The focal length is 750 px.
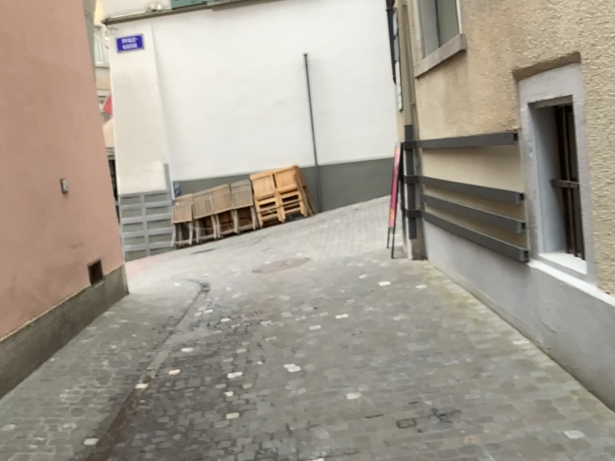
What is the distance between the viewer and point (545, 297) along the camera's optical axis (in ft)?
13.7

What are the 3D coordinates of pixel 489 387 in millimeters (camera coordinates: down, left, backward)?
(837, -970, -4004)

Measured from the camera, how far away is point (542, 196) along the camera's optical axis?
4.39 metres

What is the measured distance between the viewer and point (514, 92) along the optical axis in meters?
4.53

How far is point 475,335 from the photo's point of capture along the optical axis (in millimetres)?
4989

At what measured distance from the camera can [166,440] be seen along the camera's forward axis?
396cm

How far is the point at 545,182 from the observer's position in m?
4.36

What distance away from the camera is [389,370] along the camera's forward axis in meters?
4.55

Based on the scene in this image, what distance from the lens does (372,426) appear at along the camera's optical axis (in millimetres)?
3756

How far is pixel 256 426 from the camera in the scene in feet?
13.1
